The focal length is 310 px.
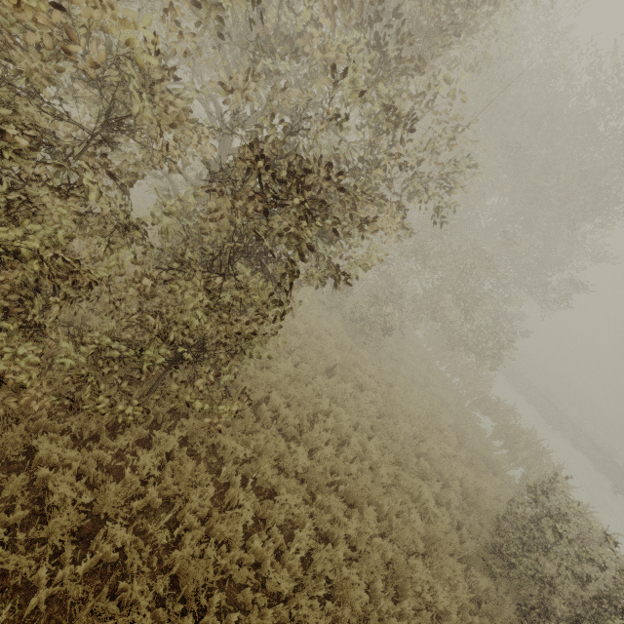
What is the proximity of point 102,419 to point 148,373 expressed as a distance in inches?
38.9

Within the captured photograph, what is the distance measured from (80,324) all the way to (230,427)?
156 inches

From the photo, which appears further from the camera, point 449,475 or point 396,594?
point 449,475

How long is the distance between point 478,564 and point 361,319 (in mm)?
9776

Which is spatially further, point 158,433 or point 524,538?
point 524,538

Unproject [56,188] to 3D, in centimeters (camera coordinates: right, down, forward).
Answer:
(-259, -125, 316)

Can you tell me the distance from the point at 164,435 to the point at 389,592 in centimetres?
550

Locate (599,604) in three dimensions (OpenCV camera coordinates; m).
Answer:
(5.88, 6.00, 6.39)

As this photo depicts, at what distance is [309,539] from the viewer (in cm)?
617

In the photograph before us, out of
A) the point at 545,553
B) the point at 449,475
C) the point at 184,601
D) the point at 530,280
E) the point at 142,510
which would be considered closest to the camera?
the point at 184,601

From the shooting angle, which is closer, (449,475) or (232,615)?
(232,615)

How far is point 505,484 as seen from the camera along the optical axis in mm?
12734

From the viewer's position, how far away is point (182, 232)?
5.05 metres

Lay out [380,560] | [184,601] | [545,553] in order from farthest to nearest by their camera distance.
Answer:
[545,553] → [380,560] → [184,601]

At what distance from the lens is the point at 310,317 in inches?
507

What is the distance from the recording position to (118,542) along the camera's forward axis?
4.20 meters

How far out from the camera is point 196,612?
4.07 meters

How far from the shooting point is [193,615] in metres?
4.32

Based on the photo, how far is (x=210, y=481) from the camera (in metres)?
5.81

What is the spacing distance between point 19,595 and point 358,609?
521cm

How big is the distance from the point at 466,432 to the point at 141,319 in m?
14.6

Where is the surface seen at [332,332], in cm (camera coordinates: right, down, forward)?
(92, 92, 1373)
